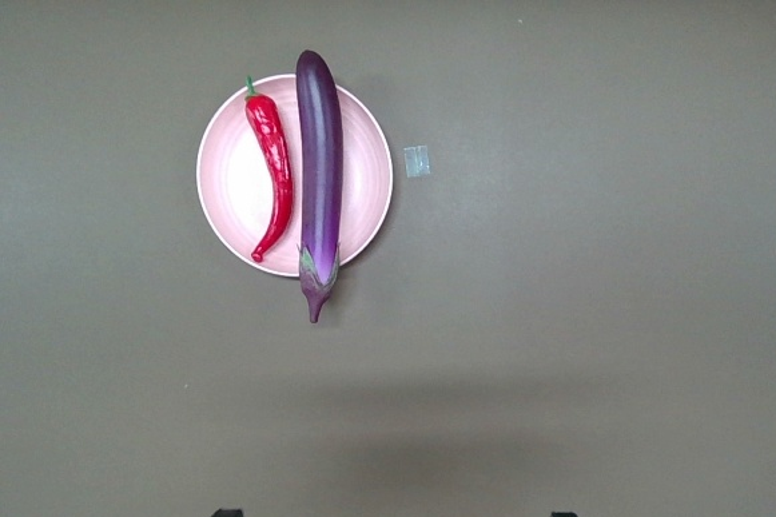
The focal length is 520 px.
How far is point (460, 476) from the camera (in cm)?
57.4
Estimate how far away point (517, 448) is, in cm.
56.8
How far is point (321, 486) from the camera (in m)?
0.579
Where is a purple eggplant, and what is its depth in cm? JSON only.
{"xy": [318, 106], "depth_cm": 46.9}
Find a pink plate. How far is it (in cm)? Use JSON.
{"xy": [233, 177], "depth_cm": 53.0}
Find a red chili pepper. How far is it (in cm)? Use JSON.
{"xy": [262, 114], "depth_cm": 49.7}
